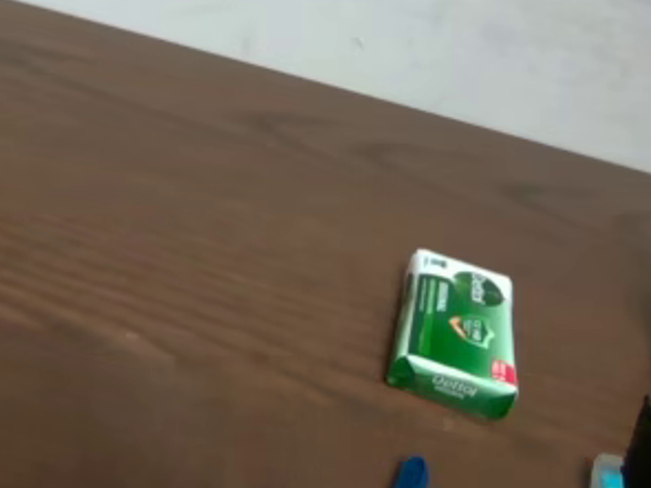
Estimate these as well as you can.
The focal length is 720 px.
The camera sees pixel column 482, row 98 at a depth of 24.3 inches.
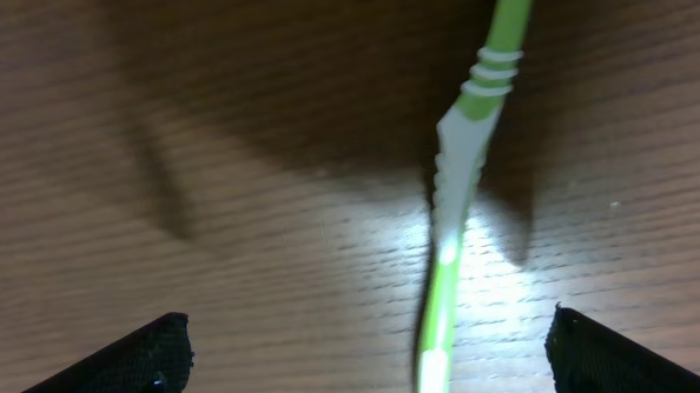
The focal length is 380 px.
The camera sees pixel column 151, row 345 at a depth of 3.1 inches.
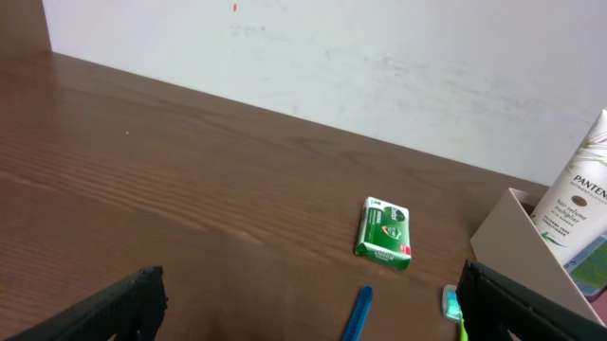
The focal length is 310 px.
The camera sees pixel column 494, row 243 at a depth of 14.0 inches.
